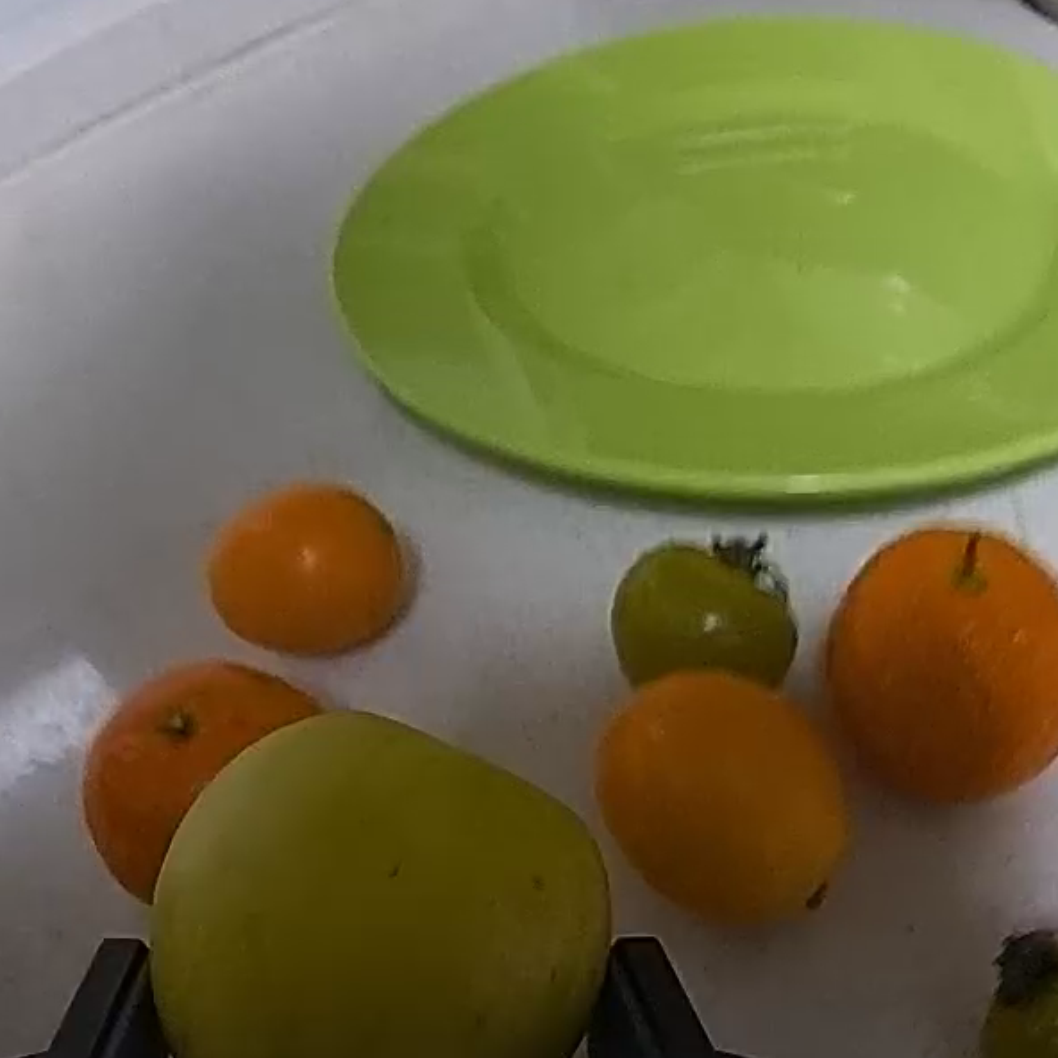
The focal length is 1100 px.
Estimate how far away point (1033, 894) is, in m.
0.14
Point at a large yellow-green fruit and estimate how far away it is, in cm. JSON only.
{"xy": [376, 917], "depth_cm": 9.3}
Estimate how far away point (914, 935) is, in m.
0.14
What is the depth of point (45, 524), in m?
0.26
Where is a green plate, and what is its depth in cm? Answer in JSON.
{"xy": [742, 256], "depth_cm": 24.0}
